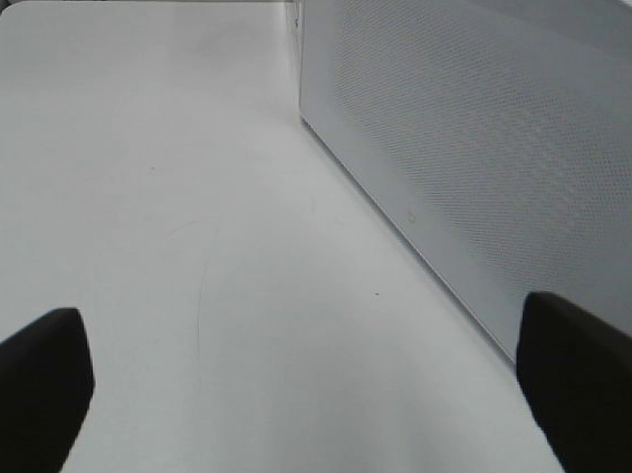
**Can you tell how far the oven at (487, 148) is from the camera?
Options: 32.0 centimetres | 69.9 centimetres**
32.0 centimetres

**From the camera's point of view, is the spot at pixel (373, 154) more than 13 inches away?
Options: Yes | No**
Yes

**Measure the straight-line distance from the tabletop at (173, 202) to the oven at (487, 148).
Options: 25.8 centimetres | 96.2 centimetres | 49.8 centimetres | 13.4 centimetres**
25.8 centimetres

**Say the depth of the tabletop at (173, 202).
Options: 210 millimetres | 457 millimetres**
457 millimetres

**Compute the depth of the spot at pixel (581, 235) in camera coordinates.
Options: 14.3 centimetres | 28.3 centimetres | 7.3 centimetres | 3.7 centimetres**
28.3 centimetres

